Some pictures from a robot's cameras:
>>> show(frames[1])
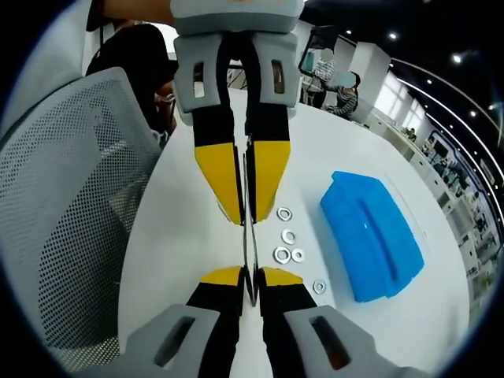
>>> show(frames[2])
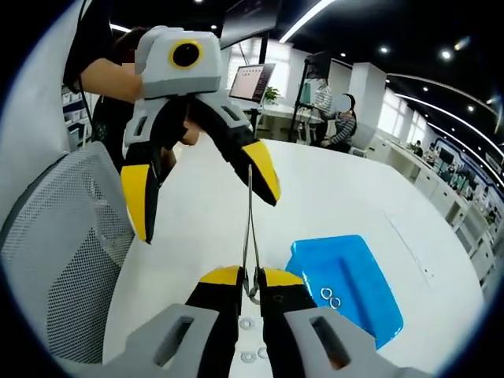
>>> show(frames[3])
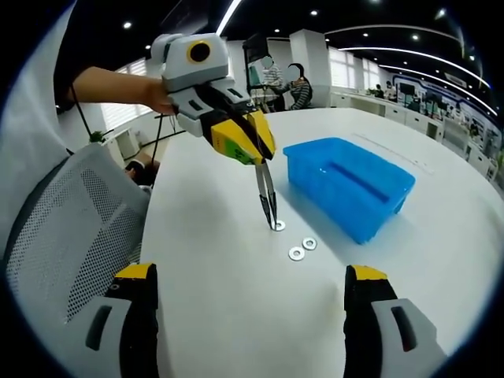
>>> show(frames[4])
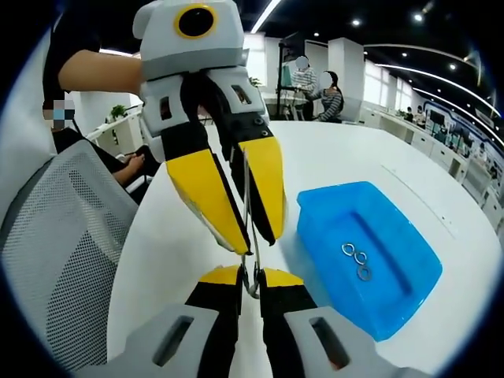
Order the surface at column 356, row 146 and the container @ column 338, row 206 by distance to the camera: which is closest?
the container @ column 338, row 206
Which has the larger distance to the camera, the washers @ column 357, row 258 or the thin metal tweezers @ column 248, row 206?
the washers
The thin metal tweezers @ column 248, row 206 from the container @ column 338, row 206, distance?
approximately 17.3 centimetres
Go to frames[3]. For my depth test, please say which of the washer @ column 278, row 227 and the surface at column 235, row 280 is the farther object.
the washer @ column 278, row 227
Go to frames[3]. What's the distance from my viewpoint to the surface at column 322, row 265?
approximately 13.7 centimetres
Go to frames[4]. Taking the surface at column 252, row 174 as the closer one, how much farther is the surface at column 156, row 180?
approximately 23.2 centimetres
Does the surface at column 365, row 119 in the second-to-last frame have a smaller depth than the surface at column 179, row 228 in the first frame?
no
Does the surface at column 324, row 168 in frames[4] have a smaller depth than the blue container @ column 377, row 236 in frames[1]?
no
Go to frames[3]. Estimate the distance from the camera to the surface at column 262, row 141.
approximately 13.0 centimetres
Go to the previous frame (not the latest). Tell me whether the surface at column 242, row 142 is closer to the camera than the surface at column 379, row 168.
yes
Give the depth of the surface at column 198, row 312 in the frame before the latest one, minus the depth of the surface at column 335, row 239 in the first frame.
-7.6 centimetres
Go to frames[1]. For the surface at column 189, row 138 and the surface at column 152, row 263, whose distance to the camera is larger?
the surface at column 189, row 138
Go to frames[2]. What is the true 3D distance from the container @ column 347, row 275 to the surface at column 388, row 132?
approximately 572.5 centimetres
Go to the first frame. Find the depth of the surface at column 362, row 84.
approximately 267.0 centimetres
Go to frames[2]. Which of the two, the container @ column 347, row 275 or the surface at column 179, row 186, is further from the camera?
the surface at column 179, row 186
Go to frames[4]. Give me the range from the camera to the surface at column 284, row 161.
approximately 35.7 centimetres
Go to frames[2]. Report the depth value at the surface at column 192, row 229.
approximately 25.0 centimetres
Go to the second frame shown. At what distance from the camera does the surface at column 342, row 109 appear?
approximately 164.0 centimetres
